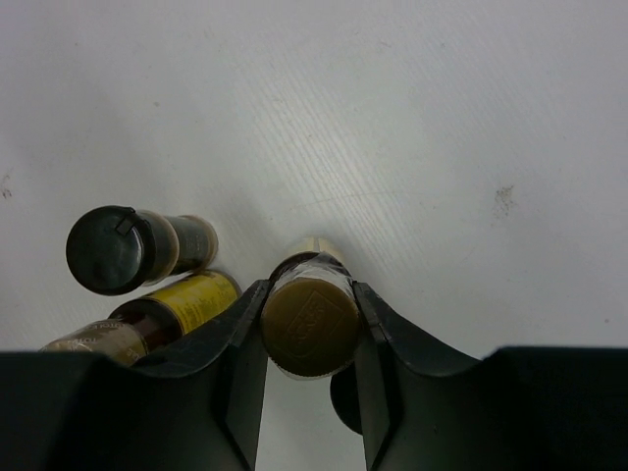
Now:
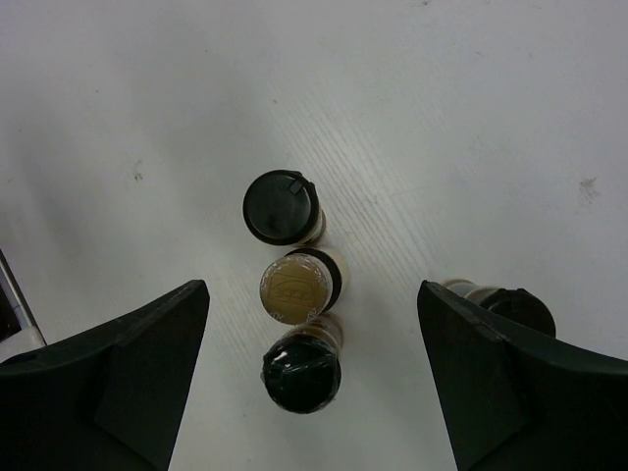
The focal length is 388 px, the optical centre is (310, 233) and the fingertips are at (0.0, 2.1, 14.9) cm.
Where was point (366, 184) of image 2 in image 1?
[262, 198]
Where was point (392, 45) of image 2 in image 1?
[287, 36]
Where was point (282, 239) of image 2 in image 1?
[113, 289]
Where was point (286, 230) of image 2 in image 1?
[114, 279]
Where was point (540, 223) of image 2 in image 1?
[452, 237]
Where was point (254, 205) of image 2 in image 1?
[77, 251]
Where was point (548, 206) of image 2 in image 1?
[461, 218]
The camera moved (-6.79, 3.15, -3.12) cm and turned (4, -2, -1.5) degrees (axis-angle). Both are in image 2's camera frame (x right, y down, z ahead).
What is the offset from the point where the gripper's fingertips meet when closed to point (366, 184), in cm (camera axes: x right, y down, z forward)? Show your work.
Same point in image 1: (262, 198)
Lens distortion: small
With the camera's turn undone = (262, 198) rotated by (-4, 2, 1.5) degrees = (276, 224)
Parallax in x = 276 − 366 = -90 px
Pixels from centre = 276 − 310 = -34 px
Depth = (focal length × move right − pixels from centre × move ahead) / parallax = (388 × (-6.79) − (-34) × (-3.12)) / (-90) = (-2634.52 − 106.08) / (-90) = -2740.6 / (-90) = 30.5 cm
Right of the camera = (x − centre x) × depth / focal length = (366 − 310) × 30.5 / 388 = 4.4 cm
Down from the camera = (y − centre y) × depth / focal length = (184 − 233) × 30.5 / 388 = -3.9 cm
From the fingertips = (right, down, depth) − fingertips = (4.4, -3.9, 30.5) − (0.0, 2.1, 14.9) = (4.4, -6.0, 15.6) cm
If I closed now, would that point be between the fingertips? no
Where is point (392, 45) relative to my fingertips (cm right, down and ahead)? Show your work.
Same point in image 1: (287, 36)
Lens distortion: small
With the camera's turn undone = (287, 36) rotated by (-4, 2, 1.5) degrees = (306, 69)
Parallax in x = 306 − 392 = -86 px
Pixels from centre = 306 − 310 = -4 px
Depth = (focal length × move right − pixels from centre × move ahead) / parallax = (388 × (-6.79) − (-4) × (-3.12)) / (-86) = (-2634.52 − 12.48) / (-86) = -2647 / (-86) = 30.8 cm
Right of the camera = (x − centre x) × depth / focal length = (392 − 310) × 30.8 / 388 = 6.5 cm
Down from the camera = (y − centre y) × depth / focal length = (45 − 233) × 30.8 / 388 = -14.9 cm
From the fingertips = (right, down, depth) − fingertips = (6.5, -14.9, 30.8) − (0.0, 2.1, 14.9) = (6.5, -17.0, 15.9) cm
If I closed now, would that point be between the fingertips? no
